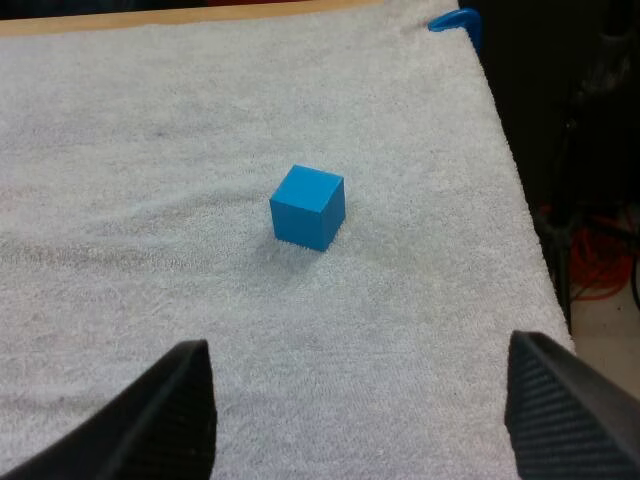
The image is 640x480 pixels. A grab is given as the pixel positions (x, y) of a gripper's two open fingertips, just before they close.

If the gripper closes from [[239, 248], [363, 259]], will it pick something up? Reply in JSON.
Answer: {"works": false, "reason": "slips"}

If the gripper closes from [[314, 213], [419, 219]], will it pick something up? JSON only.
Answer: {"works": false, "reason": "finger_hits_object"}

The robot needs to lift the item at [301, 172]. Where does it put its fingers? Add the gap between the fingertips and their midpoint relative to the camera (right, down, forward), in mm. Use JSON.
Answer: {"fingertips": [[260, 210], [361, 220]], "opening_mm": 76, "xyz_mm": [-13, -25, 448]}

